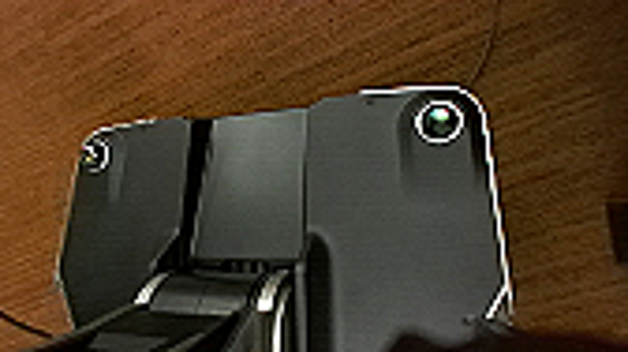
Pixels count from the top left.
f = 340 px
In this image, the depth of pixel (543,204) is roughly 614 mm.
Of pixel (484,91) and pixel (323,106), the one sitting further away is pixel (484,91).
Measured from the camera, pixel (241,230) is 488 mm away.
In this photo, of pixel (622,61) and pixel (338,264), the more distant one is pixel (622,61).
